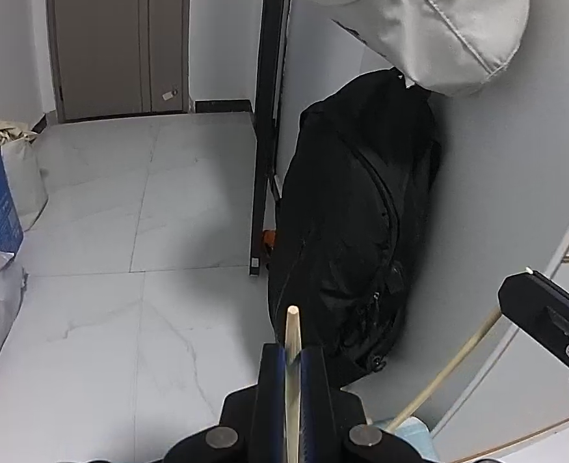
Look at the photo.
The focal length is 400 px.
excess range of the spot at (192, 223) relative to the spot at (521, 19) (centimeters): 118
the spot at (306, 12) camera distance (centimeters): 105
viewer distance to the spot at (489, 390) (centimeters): 43
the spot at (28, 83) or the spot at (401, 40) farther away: spot at (28, 83)
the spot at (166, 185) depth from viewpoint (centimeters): 164
